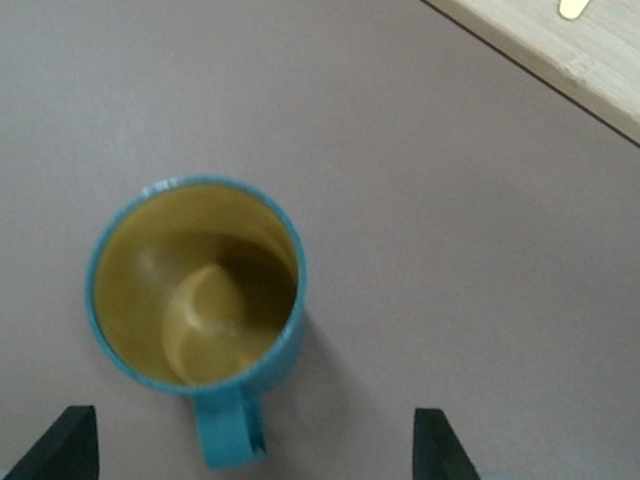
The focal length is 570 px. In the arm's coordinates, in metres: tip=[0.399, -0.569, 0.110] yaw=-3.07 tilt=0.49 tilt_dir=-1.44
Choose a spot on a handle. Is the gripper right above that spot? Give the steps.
Handle: at (229, 416)
Spot straight below the gripper: (279, 452)
Gap right in the image ≈ -0.012 m
Gap up in the image ≈ 0.011 m
Image right, in the arm's axes = (cos(yaw), sin(yaw)) = (cos(-3.07), sin(-3.07)) = (-0.997, -0.072)
Image up, in the arm's axes = (-sin(yaw), cos(yaw)) = (0.072, -0.997)
Move = gap right × image right + gap up × image up = -0.012 × (-0.997, -0.072) + 0.011 × (0.072, -0.997) = (0.013, -0.010) m
Goal = tip + move = (0.399, -0.569) + (0.013, -0.010) = (0.412, -0.579) m
Distance to move = √(0.013² + (-0.010)²) = 0.016 m
Lined up (within 0.02 m)? 0.016 < 0.02, so yes
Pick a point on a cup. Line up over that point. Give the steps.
Cup: at (196, 270)
Spot straight below the gripper: (279, 452)
Gap right in the image ≈ -0.043 m
Gap up in the image ≈ 0.091 m
Image right, in the arm's axes = (cos(yaw), sin(yaw)) = (cos(-3.07), sin(-3.07)) = (-0.997, -0.072)
Image up, in the arm's axes = (-sin(yaw), cos(yaw)) = (0.072, -0.997)
Move = gap right × image right + gap up × image up = -0.043 × (-0.997, -0.072) + 0.091 × (0.072, -0.997) = (0.049, -0.088) m
Goal = tip + move = (0.399, -0.569) + (0.049, -0.088) = (0.448, -0.657) m
Distance to move = √(0.049² + (-0.088)²) = 0.101 m
Lined up to begin with (within 0.02 m)? 0.101 ≥ 0.02, so no
